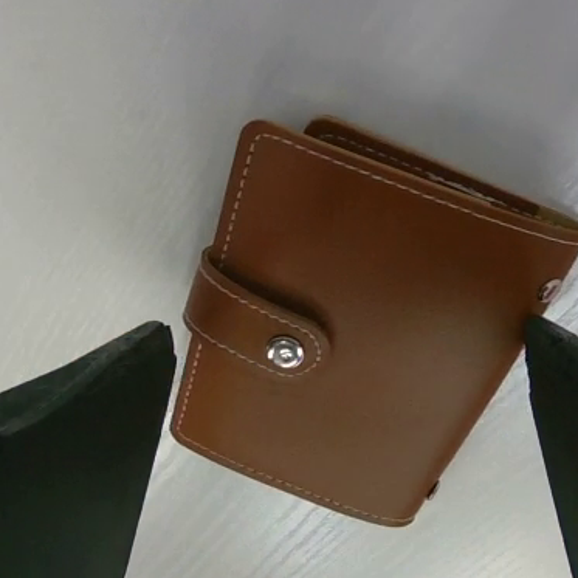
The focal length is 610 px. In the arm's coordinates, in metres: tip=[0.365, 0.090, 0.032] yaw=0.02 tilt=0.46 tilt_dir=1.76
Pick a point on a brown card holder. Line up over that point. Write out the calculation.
Brown card holder: at (371, 281)
Going straight down, the gripper lands at: (346, 335)
Offset right in the image ≈ 0.006 m
Offset up in the image ≈ 0.016 m
Image right, in the arm's axes = (cos(yaw), sin(yaw)) = (cos(0.02), sin(0.02)) = (1.000, 0.020)
Image up, in the arm's axes = (-sin(yaw), cos(yaw)) = (-0.020, 1.000)
Move = offset right × image right + offset up × image up = 0.006 × (1.000, 0.020) + 0.016 × (-0.020, 1.000) = (0.006, 0.016) m
Goal = tip + move = (0.365, 0.090) + (0.006, 0.016) = (0.371, 0.106) m
Distance to move = √(0.006² + 0.016²) = 0.017 m
Lined up to begin with (within 0.02 m)? 0.017 < 0.02, so yes
